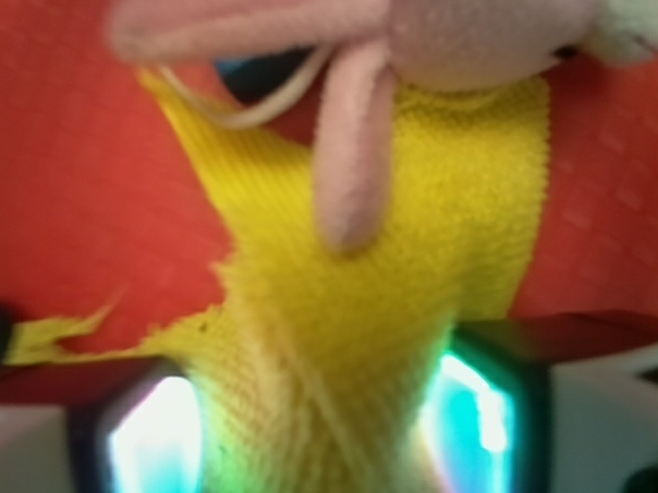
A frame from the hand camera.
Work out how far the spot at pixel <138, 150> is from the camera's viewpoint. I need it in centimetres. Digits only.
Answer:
7.6
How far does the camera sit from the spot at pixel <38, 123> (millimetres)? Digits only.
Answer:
76
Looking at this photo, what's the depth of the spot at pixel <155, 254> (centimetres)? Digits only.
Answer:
7.6
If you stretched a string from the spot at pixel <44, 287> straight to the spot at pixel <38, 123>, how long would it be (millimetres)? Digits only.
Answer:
38
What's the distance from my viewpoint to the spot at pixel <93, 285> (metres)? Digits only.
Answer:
0.076
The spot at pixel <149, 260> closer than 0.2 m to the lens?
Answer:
Yep
